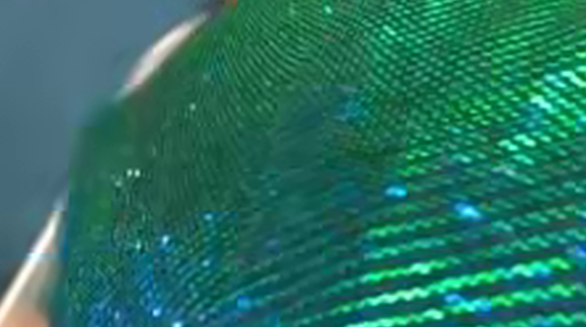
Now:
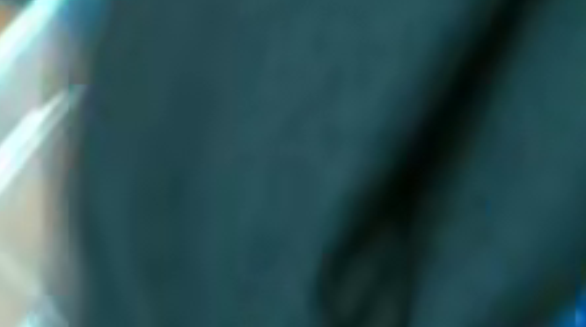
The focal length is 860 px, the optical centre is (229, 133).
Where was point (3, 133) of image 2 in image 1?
out of view
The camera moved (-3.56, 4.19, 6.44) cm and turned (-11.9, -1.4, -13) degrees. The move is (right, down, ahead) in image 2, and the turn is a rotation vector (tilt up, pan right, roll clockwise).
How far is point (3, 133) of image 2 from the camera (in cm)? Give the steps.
In image 1: out of view, so can't triangulate
Depth by eye ≈ 37.2 cm
